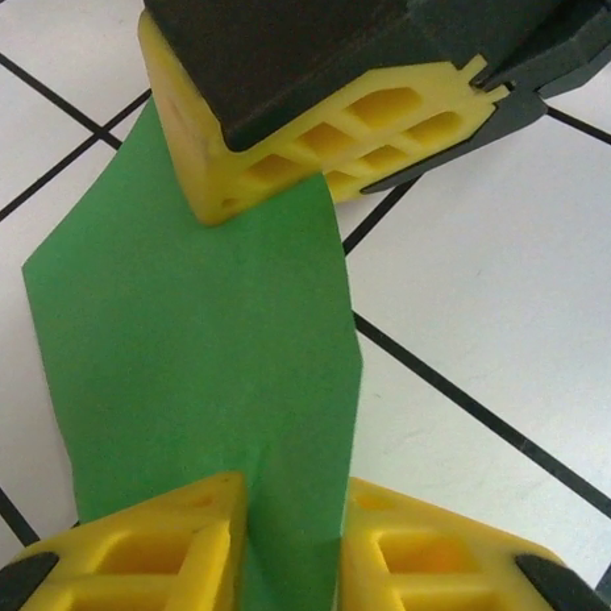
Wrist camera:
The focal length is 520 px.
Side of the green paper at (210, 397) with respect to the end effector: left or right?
left
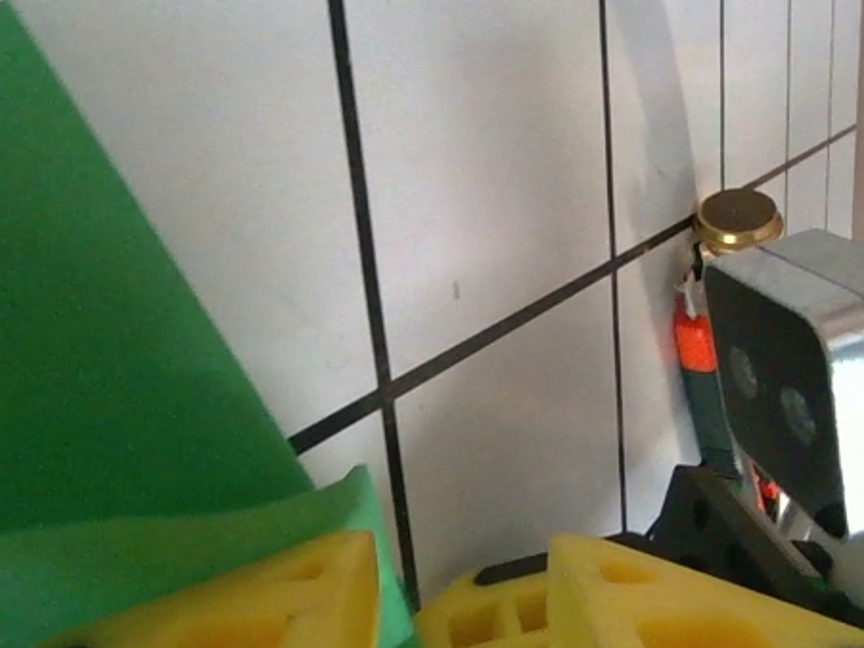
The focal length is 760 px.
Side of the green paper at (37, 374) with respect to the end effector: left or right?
left
